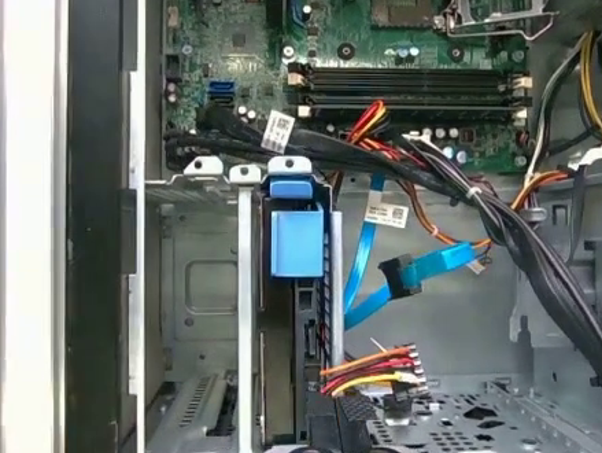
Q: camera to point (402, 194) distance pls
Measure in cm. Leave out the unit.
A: 37.3
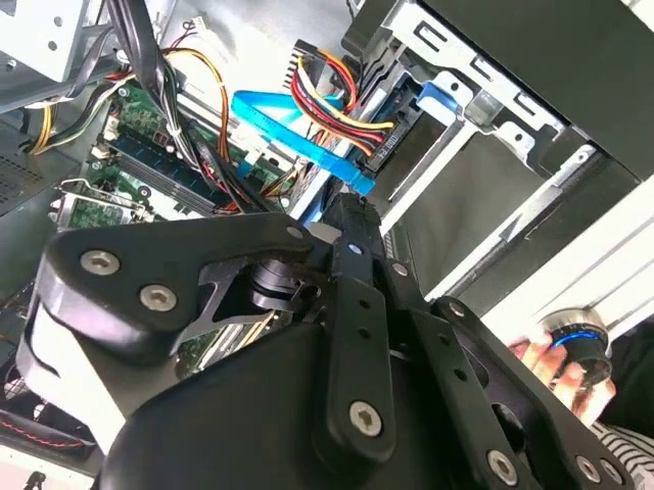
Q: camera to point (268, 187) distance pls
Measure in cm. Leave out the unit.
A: 29.1
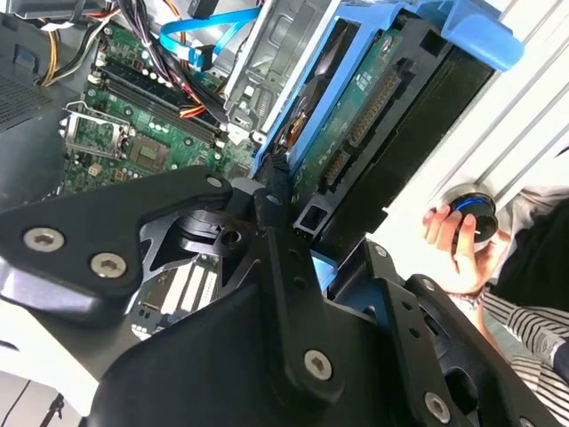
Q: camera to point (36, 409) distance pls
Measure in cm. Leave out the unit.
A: 125.5
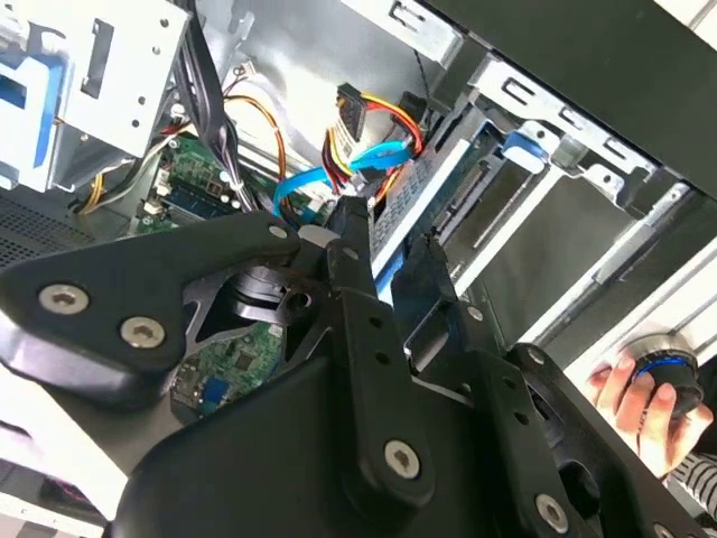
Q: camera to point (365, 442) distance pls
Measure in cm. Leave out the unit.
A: 6.3
